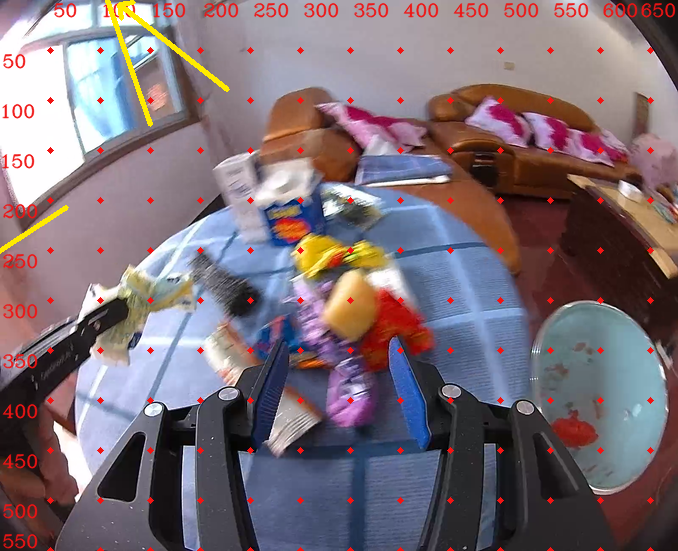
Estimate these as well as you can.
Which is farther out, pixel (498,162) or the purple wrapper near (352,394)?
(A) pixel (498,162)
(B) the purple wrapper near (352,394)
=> A
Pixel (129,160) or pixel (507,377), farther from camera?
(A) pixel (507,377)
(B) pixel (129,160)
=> B
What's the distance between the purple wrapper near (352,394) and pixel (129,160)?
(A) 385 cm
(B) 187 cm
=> B
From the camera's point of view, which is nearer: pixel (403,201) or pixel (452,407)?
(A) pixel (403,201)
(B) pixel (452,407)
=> B
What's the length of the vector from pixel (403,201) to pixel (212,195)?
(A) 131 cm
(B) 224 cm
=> B
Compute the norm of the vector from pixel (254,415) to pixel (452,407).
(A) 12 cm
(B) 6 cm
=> B
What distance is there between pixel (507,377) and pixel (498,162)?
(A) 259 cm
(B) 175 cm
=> B
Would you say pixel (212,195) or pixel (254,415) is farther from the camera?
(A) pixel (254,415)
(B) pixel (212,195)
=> B
